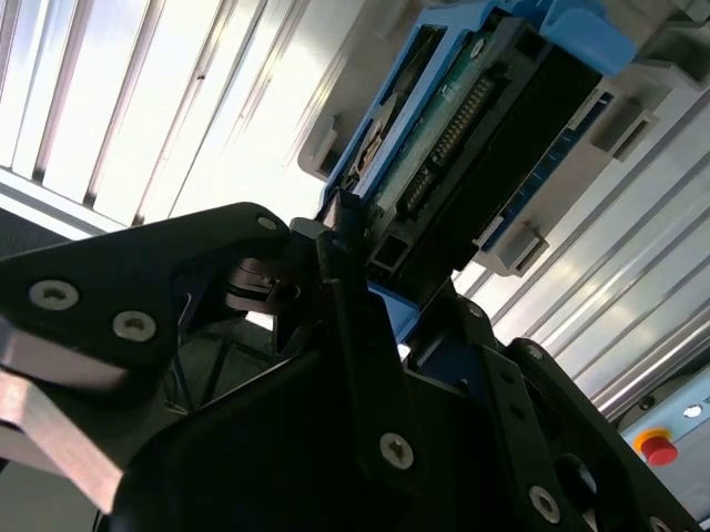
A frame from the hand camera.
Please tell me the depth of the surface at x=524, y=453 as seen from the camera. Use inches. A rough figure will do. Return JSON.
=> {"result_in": 3}
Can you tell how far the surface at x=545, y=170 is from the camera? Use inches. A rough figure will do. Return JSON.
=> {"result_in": 12}
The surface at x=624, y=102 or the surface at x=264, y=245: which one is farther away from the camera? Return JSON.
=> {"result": "surface at x=624, y=102"}
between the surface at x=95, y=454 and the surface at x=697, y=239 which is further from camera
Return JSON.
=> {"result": "surface at x=697, y=239"}
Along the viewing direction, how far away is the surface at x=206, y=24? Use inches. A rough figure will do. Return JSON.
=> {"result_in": 11}
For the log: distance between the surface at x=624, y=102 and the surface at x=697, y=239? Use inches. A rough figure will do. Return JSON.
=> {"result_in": 6}
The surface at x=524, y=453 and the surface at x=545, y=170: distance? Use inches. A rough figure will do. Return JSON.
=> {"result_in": 11}
